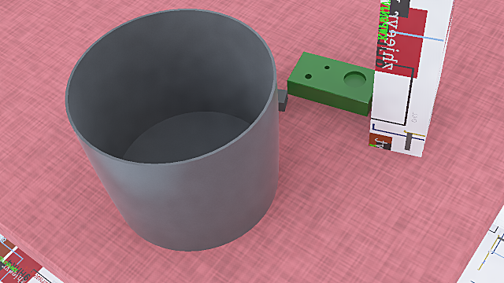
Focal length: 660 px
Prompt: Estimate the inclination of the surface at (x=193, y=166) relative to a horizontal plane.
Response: 90 degrees

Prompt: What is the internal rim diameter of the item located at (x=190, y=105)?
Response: 0.129 metres

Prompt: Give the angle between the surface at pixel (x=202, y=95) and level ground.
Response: 86 degrees

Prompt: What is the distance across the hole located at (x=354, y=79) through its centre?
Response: 0.018 metres

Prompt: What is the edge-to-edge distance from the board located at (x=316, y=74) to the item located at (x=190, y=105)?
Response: 0.045 metres

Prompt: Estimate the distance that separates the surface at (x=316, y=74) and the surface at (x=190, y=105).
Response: 0.105 metres

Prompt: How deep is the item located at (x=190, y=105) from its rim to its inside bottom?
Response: 0.102 metres

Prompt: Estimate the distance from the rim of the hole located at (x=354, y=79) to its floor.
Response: 0.004 metres

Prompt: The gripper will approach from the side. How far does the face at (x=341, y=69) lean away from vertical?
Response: 90 degrees

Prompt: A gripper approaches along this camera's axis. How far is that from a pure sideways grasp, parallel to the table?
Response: 52 degrees

